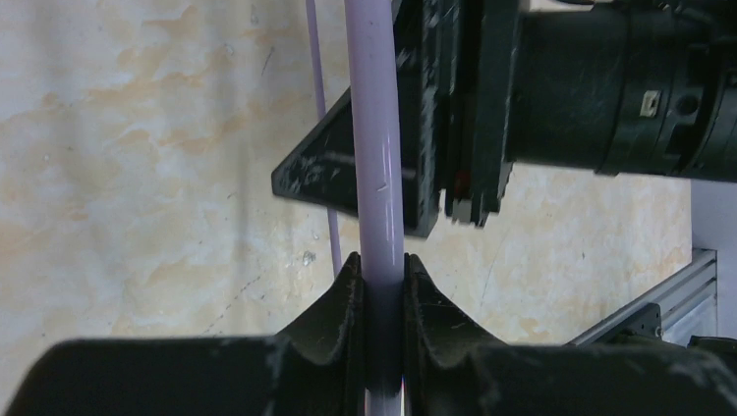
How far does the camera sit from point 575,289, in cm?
44

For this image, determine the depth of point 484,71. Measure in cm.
13

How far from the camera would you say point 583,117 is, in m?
0.14

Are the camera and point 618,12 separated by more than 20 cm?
Nope

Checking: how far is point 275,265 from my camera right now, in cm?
26

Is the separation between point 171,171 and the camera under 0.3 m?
Yep

